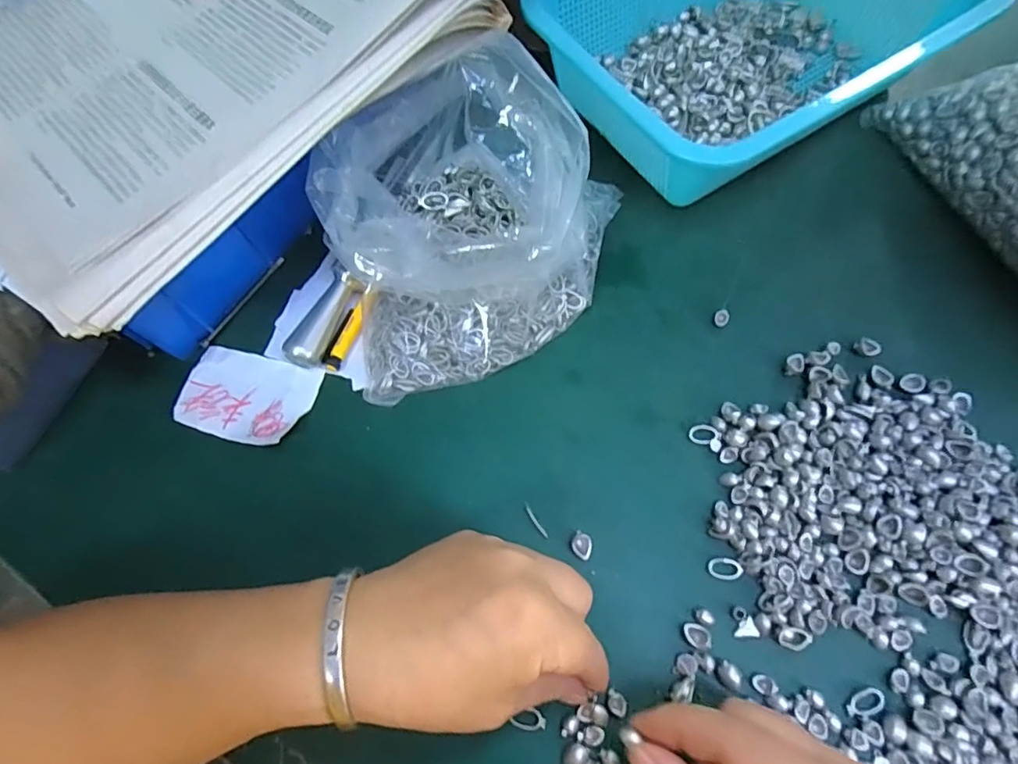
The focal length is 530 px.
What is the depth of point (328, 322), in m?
0.311
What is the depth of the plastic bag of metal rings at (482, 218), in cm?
30.6
